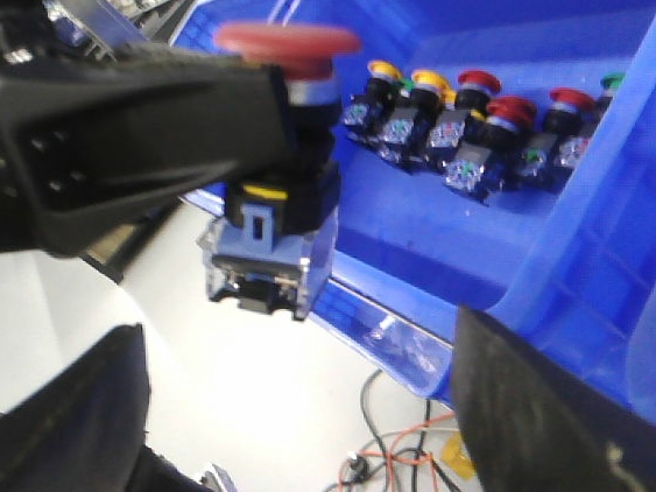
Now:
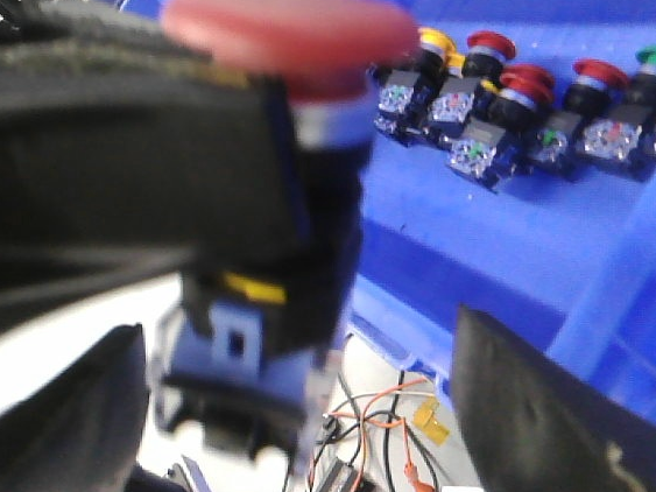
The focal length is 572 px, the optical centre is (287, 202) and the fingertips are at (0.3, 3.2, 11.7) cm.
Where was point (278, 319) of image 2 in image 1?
[283, 210]
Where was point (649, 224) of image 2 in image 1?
[576, 193]
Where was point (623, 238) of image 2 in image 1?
[558, 206]
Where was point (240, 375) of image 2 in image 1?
[260, 249]
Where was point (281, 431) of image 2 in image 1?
[287, 288]
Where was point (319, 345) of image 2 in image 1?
[310, 233]
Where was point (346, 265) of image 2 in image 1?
[327, 188]
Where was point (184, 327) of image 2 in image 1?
[225, 224]
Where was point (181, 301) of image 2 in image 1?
[223, 214]
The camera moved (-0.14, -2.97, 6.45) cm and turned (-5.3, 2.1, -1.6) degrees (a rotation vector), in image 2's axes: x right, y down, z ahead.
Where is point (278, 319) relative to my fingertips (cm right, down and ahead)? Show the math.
Match in image 1: (283, 210)
Lens distortion: small
With the camera's turn undone = (283, 210) rotated by (5.3, -2.1, 1.6) degrees = (262, 157)
Shift in y = 157 - 319 = -162 px
Pixels from centre = 157 - 202 = -45 px
Depth = (focal length * move down - pixels from centre * move ahead) / shift = (572 * (-2.97) - (-45) * 6.45) / (-162) = (-1698.84 - (-290.25)) / (-162) = -1408.59 / (-162) = 8.7 cm
Right of the camera = (x - centre x) * depth / focal length = (278 - 287) * 8.7 / 572 = -0.1 cm
Down from the camera = (y - centre y) * depth / focal length = (319 - 202) * 8.7 / 572 = 1.8 cm
Offset = (right, down, depth) - fingertips = (-0.1, 1.8, 8.7) - (0.3, 3.2, 11.7) = (-0.4, -1.4, -3.0) cm
Between the fingers? no
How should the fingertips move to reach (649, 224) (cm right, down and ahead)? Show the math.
Match in image 1: (576, 193)
Lens distortion: small
With the camera's turn undone = (576, 193) rotated by (5.3, -2.1, 1.6) degrees = (552, 148)
Shift in x = 552 - 649 = -97 px
Pixels from centre = 552 - 287 = 265 px
Depth = (focal length * move right - pixels from centre * move ahead) / shift = (572 * (-0.14) - 265 * 6.45) / (-97) = (-80.08 - 1709.25) / (-97) = -1789.33 / (-97) = 18.4 cm
Right of the camera = (x - centre x) * depth / focal length = (649 - 287) * 18.4 / 572 = 11.6 cm
Down from the camera = (y - centre y) * depth / focal length = (224 - 202) * 18.4 / 572 = 0.7 cm
Offset = (right, down, depth) - fingertips = (11.6, 0.7, 18.4) - (0.3, 3.2, 11.7) = (11.3, -2.5, 6.7) cm
Between the fingers? no
